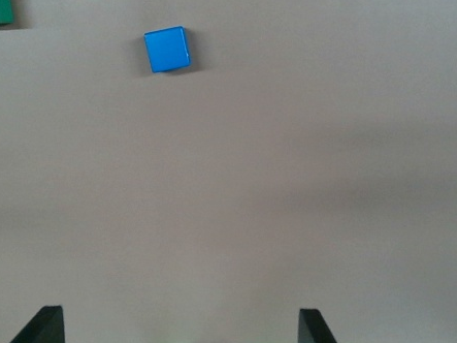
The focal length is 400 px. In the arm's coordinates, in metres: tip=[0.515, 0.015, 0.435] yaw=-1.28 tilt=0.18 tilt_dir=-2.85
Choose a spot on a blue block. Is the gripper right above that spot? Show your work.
Blue block: at (166, 47)
Spot straight below the gripper: (200, 126)
Gap right in the picture ≈ -0.041 m
Gap up in the picture ≈ 0.111 m
Picture right, in the arm's axes = (cos(yaw), sin(yaw)) = (cos(-1.28), sin(-1.28)) = (0.287, -0.958)
Picture up, in the arm's axes = (-sin(yaw), cos(yaw)) = (0.958, 0.287)
Move = gap right × picture right + gap up × picture up = -0.041 × (0.287, -0.958) + 0.111 × (0.958, 0.287) = (0.095, 0.071) m
New position = tip + move = (0.515, 0.015) + (0.095, 0.071) = (0.610, 0.086) m
Length of the move = √(0.095² + 0.071²) = 0.119 m
Lined up (within 0.02 m)? 0.119 ≥ 0.02, so no
